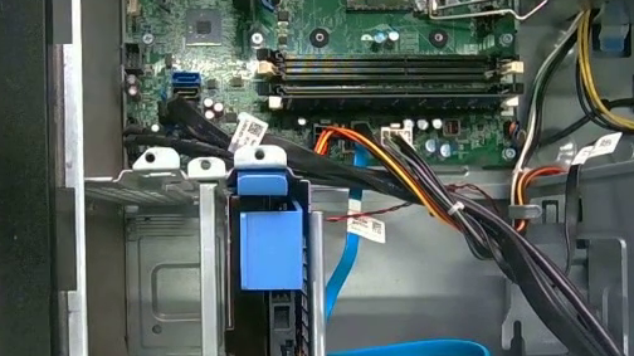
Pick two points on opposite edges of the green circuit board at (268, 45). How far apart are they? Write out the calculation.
True size ≈ 24.4 cm
Opposite edges: (125, 45), (515, 45)
Size in pixels = 515 - 125 = 390 px
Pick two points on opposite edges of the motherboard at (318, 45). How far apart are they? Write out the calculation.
True size ≈ 24.6 cm
Opposite edges: (123, 45), (516, 45)
Size in pixels = 516 - 123 = 393 px
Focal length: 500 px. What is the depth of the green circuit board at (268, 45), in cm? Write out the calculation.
Distance from the camera = focal length · true size / size in pixels = 500 · 24.4 / 390 = 31.3 cm
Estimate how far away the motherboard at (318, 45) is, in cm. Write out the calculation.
Distance from the camera = focal length · true size / size in pixels = 500 · 24.6 / 393 = 31.3 cm
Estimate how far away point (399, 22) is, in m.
0.312
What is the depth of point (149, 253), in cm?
31.8
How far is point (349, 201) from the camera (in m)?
0.271
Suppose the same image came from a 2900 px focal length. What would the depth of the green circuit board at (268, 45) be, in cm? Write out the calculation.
Distance from the camera = focal length · true size / size in pixels = 2900 · 24.4 / 390 = 181.4 cm
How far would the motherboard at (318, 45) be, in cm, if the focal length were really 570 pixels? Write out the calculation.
Distance from the camera = focal length · true size / size in pixels = 570 · 24.6 / 393 = 35.7 cm
